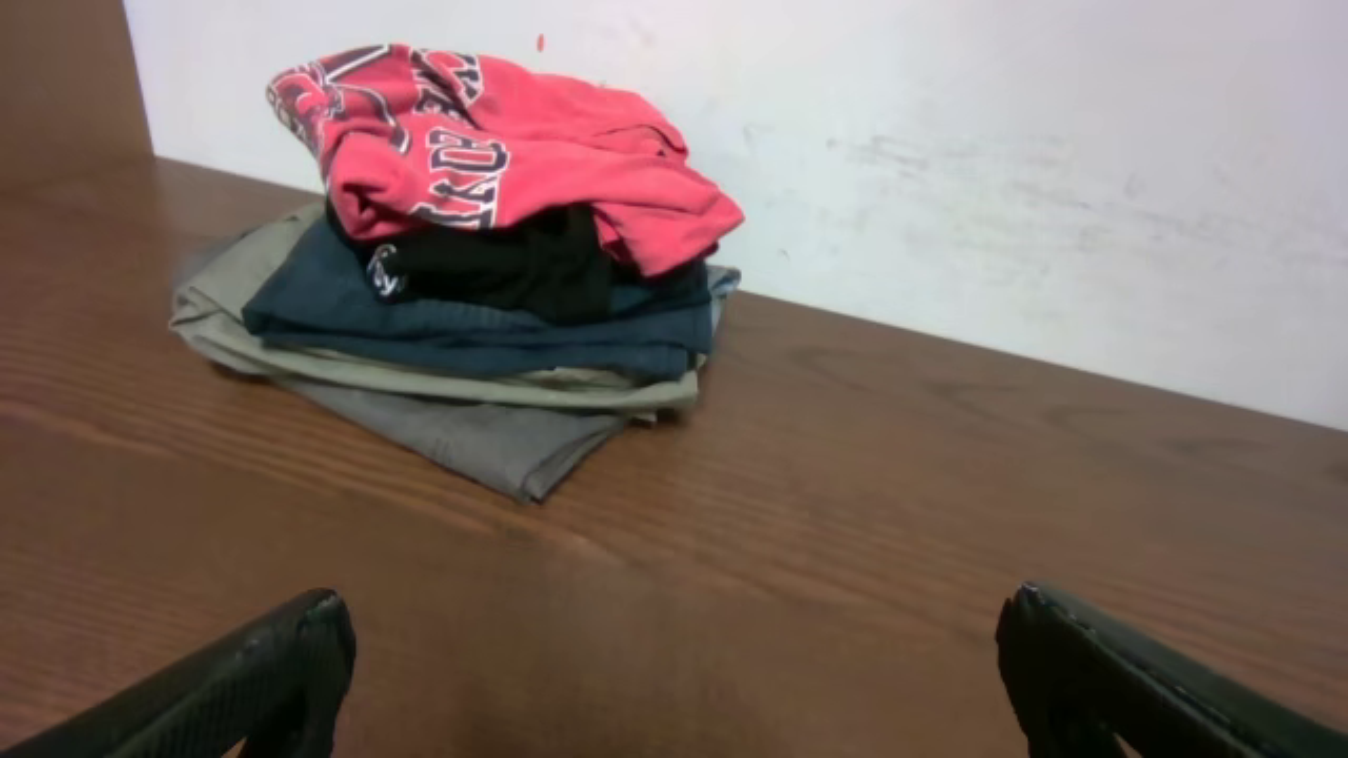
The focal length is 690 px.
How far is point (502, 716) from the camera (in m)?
0.25
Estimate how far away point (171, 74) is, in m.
0.58
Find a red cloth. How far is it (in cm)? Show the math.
Position in the image: (456, 140)
Edge pixels: (293, 131), (711, 182)
Size in the image = sqrt((711 - 293)**2 + (182 - 131)**2) = 421 px
True size ~ 22.0 cm
Depth = focal length * true size / size in the image = 690 * 22.0 / 421 = 36.1 cm
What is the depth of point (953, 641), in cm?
31.7
